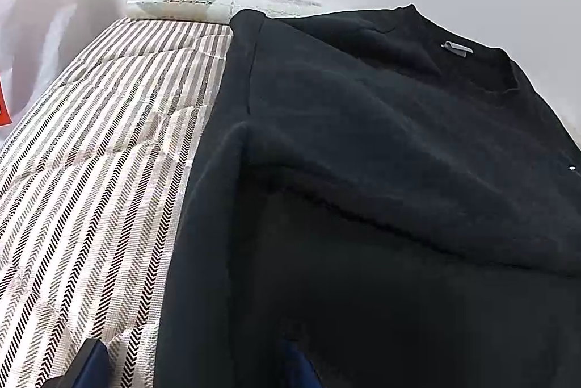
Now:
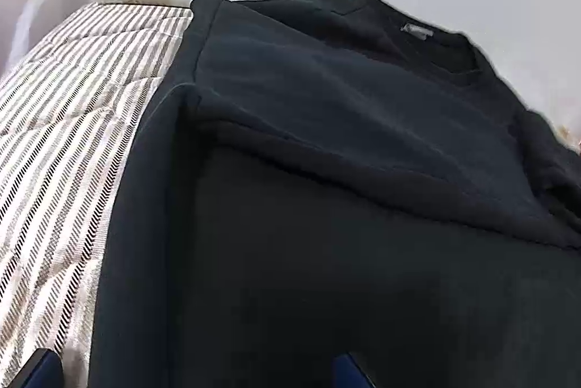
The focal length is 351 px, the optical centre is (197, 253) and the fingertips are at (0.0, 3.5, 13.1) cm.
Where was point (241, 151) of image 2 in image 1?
[301, 197]
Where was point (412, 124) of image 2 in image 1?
[458, 155]
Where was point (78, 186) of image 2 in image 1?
[129, 232]
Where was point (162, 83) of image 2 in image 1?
[213, 115]
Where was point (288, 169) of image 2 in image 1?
[349, 217]
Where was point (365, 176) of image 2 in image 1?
[418, 222]
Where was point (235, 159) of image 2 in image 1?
[294, 203]
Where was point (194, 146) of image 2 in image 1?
[253, 192]
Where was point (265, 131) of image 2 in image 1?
[330, 179]
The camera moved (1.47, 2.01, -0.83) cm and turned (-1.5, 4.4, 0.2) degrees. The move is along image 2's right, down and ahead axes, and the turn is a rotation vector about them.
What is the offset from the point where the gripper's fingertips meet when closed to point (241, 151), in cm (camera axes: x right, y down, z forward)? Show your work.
In image 1: (301, 197)
Lens distortion: small
Corrected for the turn = (301, 197) rotated by (1.5, -4.4, -0.2) degrees = (272, 188)
Shift in y = 188 - 151 = 37 px
Pixels from centre = 188 - 253 = -65 px
Depth = (focal length · move down - pixels from centre · move ahead) / shift = (351 · 2.01 - (-65) · (-0.83)) / 37 = (705.51 - 53.95) / 37 = 651.56 / 37 = 17.6 cm
Right of the camera ≈ 2.3 cm
Down from the camera ≈ -5.3 cm
Offset = (right, down, depth) - fingertips = (2.3, -5.3, 17.6) - (0.0, 3.5, 13.1) = (2.3, -8.8, 4.5) cm
Would closing now pinch that exact spot? no
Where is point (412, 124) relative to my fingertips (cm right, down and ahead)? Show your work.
In image 1: (458, 155)
Lens distortion: too large to triangulate
Estimated depth ≈ 20.4 cm
Right of the camera ≈ 15.3 cm
Down from the camera ≈ -9.2 cm
Offset = (right, down, depth) - fingertips = (15.3, -9.2, 20.4) - (0.0, 3.5, 13.1) = (15.3, -12.7, 7.3) cm
Would closing now pinch that exact spot? no
